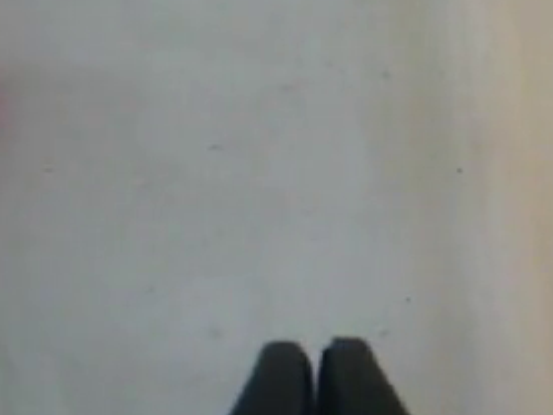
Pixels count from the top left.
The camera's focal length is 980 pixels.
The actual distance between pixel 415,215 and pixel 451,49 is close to 4.0 cm.
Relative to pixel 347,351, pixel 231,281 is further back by 11.3 cm.
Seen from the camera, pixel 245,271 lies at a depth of 22.7 cm.
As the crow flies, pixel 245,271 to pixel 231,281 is 0.4 cm.
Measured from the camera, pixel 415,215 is 23.0 cm away.
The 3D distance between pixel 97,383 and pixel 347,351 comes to 12.2 cm.
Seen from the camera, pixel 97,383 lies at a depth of 22.4 cm.
